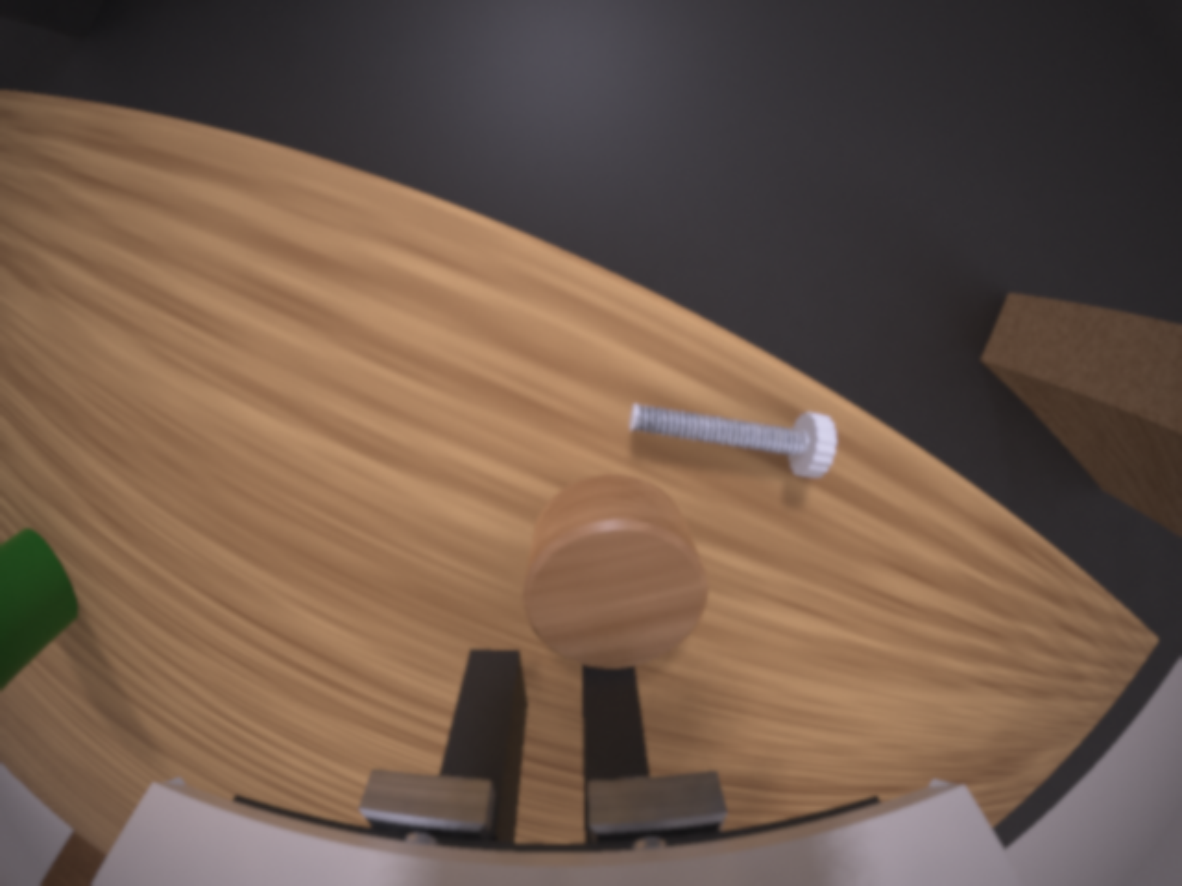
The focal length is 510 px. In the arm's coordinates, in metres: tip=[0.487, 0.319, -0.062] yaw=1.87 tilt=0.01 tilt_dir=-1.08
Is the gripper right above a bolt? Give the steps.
Bolt: pixel (802, 442)
Where the gripper would land: (555, 635)
Gap right in the image ≈ 0.057 m
Gap up in the image ≈ 0.057 m
Image right, in the arm's axes = (cos(yaw), sin(yaw)) = (cos(1.87), sin(1.87)) = (-0.295, 0.956)
Image up, in the arm's axes = (-sin(yaw), cos(yaw)) = (-0.956, -0.295)
Move = gap right × image right + gap up × image up = 0.057 × (-0.295, 0.956) + 0.057 × (-0.956, -0.295) = (-0.071, 0.038) m
Goal = tip + move = (0.487, 0.319) + (-0.071, 0.038) = (0.416, 0.357) m
Length of the move = √((-0.071)² + 0.038²) = 0.081 m
Lined up (within 0.02 m)? 0.081 ≥ 0.02, so no
